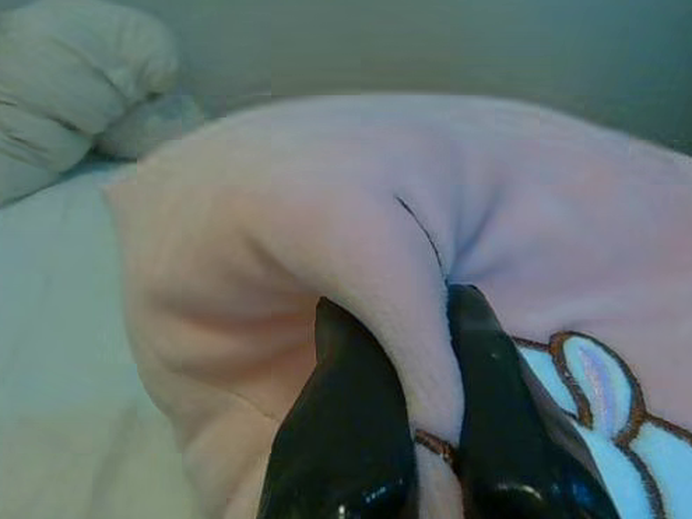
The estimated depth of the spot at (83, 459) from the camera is 41.2 centimetres.
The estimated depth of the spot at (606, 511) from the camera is 5.8 centimetres.
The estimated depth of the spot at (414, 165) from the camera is 10.2 centimetres.
